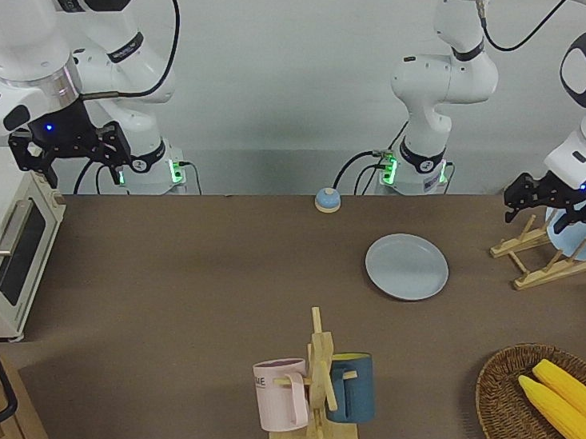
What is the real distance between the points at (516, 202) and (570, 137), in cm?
15.3
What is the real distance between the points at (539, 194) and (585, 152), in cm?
12.2
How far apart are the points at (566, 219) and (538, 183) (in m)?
0.105
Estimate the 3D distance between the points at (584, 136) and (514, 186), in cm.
14.6
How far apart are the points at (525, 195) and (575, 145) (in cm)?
14.4
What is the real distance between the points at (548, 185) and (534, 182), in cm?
2.2
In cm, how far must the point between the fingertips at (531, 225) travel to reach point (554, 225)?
4.3
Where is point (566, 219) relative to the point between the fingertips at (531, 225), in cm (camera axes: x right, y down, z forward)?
4.6, -0.6, -3.4
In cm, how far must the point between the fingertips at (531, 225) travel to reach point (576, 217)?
7.3
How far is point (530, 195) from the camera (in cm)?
85.5
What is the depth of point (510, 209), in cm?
87.2
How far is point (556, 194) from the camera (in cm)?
81.9
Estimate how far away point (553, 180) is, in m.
0.788
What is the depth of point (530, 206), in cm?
84.4
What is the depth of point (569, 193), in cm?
78.0
